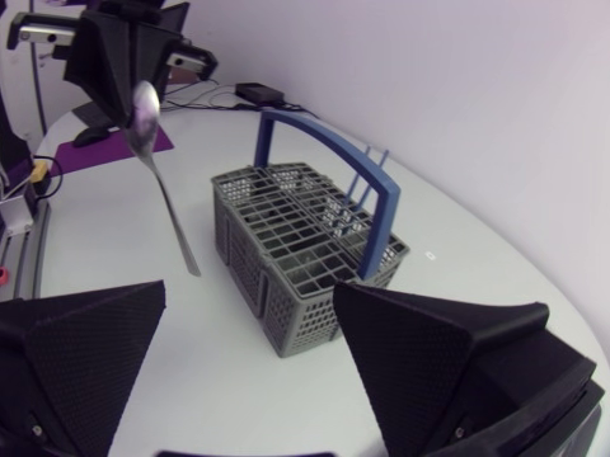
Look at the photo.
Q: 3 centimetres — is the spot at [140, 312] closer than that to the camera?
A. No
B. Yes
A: A
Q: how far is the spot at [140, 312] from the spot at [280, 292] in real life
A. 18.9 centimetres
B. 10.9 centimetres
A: A
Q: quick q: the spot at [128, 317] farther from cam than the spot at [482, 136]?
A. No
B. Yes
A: A
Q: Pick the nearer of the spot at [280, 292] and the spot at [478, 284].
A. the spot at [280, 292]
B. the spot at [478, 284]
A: A
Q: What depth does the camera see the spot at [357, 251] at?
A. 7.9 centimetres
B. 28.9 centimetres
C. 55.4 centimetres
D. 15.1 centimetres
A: B
